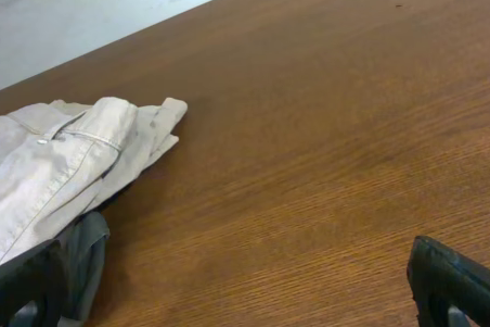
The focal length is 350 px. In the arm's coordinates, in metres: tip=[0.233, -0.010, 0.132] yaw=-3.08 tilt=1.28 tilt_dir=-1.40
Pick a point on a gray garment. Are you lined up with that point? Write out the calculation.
Gray garment: pixel (87, 251)
Spot straight below the gripper: below the picture
Error right in the picture ≈ -0.161 m
Error up in the picture ≈ 0.082 m
Picture right, in the arm's axes = (cos(yaw), sin(yaw)) = (cos(-3.08), sin(-3.08)) = (-0.998, -0.062)
Picture up, in the arm's axes = (-sin(yaw), cos(yaw)) = (0.062, -0.998)
Move = error right × picture right + error up × picture up = -0.161 × (-0.998, -0.062) + 0.082 × (0.062, -0.998) = (0.166, -0.072) m
Goal = tip + move = (0.233, -0.010) + (0.166, -0.072) = (0.399, -0.082) m
Distance to move = √(0.166² + (-0.072)²) = 0.181 m
Lined up (within 0.02 m)? 0.181 ≥ 0.02, so no
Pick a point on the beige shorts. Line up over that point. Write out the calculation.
Beige shorts: pixel (12, 186)
Spot straight below the gripper: below the picture
Error right in the picture ≈ -0.187 m
Error up in the picture ≈ 0.104 m
Picture right, in the arm's axes = (cos(yaw), sin(yaw)) = (cos(-3.08), sin(-3.08)) = (-0.998, -0.062)
Picture up, in the arm's axes = (-sin(yaw), cos(yaw)) = (0.062, -0.998)
Move = error right × picture right + error up × picture up = -0.187 × (-0.998, -0.062) + 0.104 × (0.062, -0.998) = (0.193, -0.092) m
Goal = tip + move = (0.233, -0.010) + (0.193, -0.092) = (0.426, -0.102) m
Distance to move = √(0.193² + (-0.092)²) = 0.214 m
Already lined up (within 0.02 m)? 0.214 ≥ 0.02, so no
